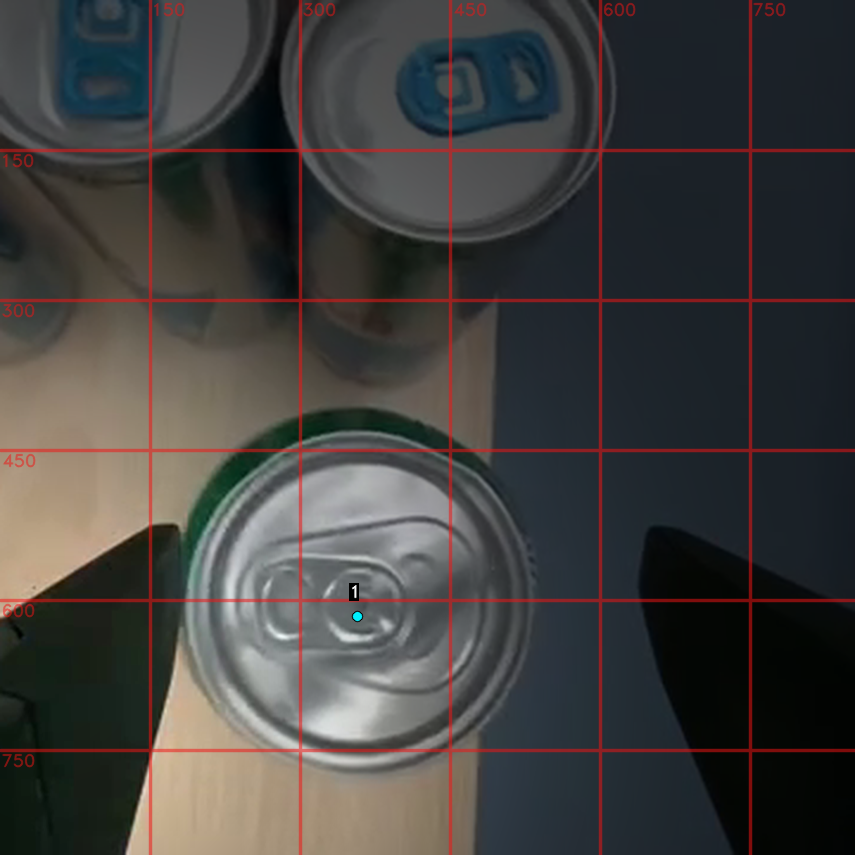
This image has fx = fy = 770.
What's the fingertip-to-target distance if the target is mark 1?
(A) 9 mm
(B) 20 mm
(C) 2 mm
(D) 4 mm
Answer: (B) 20 mm
